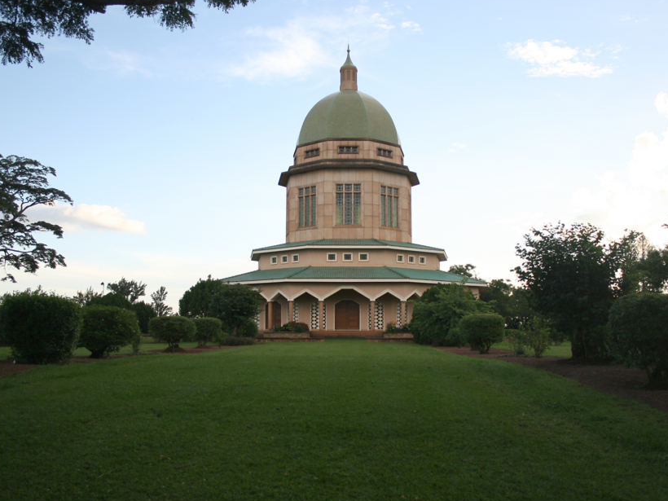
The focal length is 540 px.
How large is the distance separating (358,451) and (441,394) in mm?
3512

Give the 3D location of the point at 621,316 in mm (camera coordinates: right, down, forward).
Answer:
(6044, 1387, 11424)

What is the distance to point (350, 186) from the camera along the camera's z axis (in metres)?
46.5

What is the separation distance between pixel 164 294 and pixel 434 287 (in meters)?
32.7

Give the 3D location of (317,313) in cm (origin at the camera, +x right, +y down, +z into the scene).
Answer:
(-127, 477, 4127)

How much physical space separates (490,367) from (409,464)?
8212 millimetres

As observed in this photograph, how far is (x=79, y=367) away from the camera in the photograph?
13.3 meters

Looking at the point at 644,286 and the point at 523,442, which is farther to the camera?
the point at 644,286

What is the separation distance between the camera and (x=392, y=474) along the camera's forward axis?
6.84 m

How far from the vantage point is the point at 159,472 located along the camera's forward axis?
674 cm

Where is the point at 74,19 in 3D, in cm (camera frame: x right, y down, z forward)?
(-552, -491, 1142)

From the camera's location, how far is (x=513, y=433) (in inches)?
325

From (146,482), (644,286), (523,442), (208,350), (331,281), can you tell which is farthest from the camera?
(331,281)

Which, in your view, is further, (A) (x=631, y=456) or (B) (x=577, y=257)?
(B) (x=577, y=257)

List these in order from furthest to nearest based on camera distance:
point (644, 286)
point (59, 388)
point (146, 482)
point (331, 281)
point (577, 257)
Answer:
point (331, 281), point (644, 286), point (577, 257), point (59, 388), point (146, 482)

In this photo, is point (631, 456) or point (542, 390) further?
point (542, 390)

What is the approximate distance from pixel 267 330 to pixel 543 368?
2491 cm

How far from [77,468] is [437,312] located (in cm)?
2288

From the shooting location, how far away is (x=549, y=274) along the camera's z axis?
649 inches

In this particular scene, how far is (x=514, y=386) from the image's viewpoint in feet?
39.1

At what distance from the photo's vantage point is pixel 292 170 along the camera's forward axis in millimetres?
47976

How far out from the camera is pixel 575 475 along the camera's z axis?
6820 mm

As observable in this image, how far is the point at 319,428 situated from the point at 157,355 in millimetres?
11056
